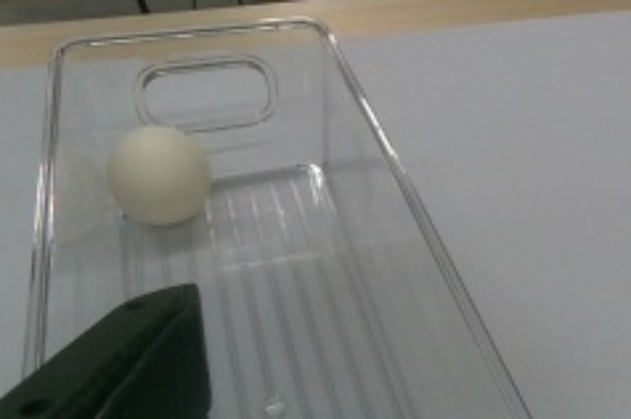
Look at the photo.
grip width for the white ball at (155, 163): 4 cm
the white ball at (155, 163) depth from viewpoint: 22 cm
